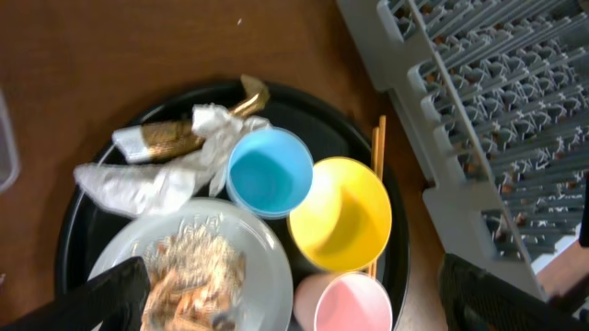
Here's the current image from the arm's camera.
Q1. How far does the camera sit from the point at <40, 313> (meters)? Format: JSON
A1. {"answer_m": 0.061}

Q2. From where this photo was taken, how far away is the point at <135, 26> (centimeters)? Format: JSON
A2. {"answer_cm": 33.0}

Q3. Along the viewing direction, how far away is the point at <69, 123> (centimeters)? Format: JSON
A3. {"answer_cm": 28.9}

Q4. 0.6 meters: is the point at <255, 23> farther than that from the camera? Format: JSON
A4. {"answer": false}

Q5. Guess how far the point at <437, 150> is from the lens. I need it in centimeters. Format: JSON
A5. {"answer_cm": 37.4}

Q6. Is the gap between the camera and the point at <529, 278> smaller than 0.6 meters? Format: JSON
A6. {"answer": true}

